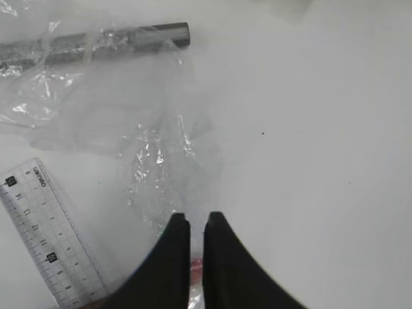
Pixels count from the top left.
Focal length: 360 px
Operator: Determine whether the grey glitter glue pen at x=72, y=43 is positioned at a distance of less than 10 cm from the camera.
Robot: no
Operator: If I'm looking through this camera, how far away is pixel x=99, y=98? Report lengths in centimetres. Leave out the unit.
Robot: 20.8
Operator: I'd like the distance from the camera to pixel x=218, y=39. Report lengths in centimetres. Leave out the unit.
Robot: 21.1
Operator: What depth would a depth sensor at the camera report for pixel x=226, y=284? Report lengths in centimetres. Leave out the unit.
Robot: 7.8
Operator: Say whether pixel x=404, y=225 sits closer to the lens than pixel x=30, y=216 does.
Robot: no
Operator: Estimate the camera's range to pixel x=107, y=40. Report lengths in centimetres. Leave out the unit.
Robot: 20.1
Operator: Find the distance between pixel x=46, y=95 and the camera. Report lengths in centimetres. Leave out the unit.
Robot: 20.4
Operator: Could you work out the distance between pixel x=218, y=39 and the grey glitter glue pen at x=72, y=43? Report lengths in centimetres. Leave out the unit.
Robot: 8.2
